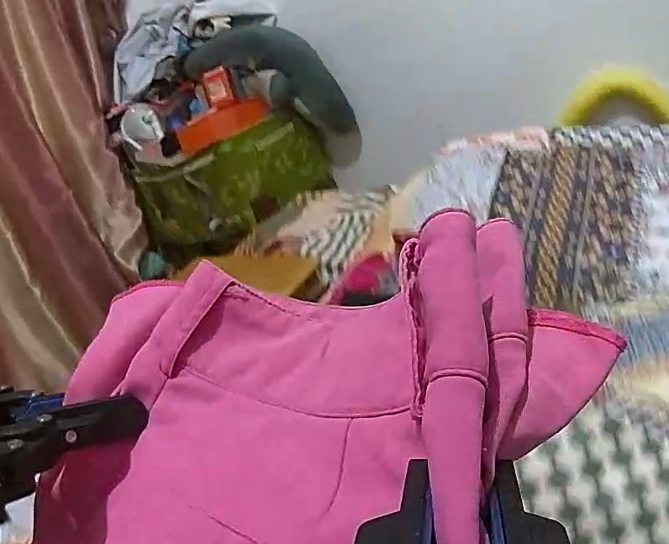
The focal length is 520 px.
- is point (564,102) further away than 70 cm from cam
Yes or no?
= yes
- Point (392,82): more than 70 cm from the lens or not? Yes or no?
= yes
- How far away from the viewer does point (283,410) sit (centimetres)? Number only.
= 19
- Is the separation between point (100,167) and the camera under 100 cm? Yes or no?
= no
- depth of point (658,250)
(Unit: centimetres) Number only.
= 51
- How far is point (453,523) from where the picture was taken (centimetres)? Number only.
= 10
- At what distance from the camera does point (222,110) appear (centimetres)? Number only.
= 150
